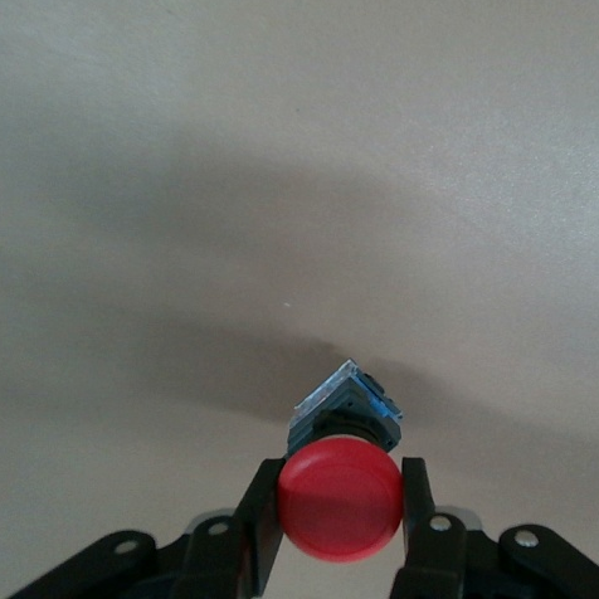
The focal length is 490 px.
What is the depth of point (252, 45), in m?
0.199
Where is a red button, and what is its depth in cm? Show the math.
Position in the image: (340, 492)
Opposite edges: (340, 437), (340, 561)
Apparent size = 561 - 437 = 124 px
Real size ≈ 3.8 cm
Distance from the camera = focal length * real size / apparent size = 490 * 3.8 / 124 = 15.0 cm
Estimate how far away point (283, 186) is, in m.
0.214
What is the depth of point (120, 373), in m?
0.236
